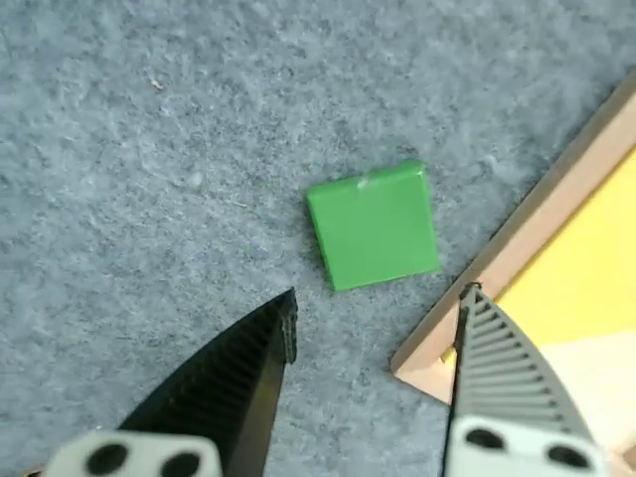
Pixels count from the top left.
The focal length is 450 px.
In reality, the green square at <376, 228> is 4 cm wide.
Going straight from the green square at <376, 228> to the tray at <517, 248> covers 5 cm.
